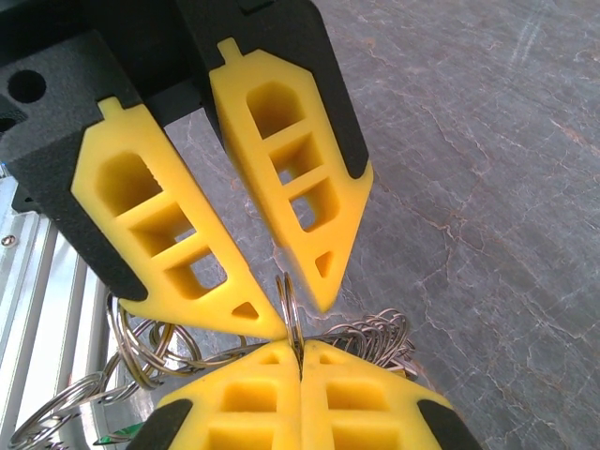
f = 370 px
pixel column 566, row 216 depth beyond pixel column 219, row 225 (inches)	7.7
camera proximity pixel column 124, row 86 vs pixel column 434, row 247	pixel column 124, row 86
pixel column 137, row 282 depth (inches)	3.0
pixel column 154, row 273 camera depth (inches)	3.0
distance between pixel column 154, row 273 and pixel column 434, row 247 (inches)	9.1
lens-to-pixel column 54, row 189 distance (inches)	2.7
